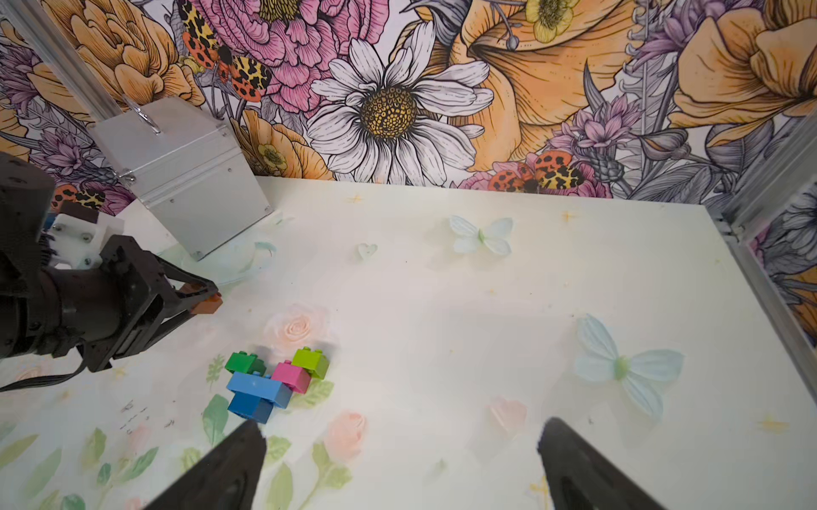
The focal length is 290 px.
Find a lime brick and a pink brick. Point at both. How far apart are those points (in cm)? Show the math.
Lime brick: at (311, 359), depth ≈ 33.2 cm
Pink brick: at (292, 375), depth ≈ 32.2 cm
Offset across the image ≈ 2.3 cm
Depth offset = 33.2 - 32.2 = 1.0 cm
Distance = √(offset across the image² + depth offset²) = √(2.3² + 1.0²) = 2.5 cm
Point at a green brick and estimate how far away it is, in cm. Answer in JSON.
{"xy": [243, 363], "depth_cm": 33.8}
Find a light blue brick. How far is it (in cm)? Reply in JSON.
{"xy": [259, 386], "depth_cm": 31.7}
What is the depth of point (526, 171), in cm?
51.0
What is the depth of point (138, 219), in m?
0.599
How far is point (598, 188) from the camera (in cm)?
50.1
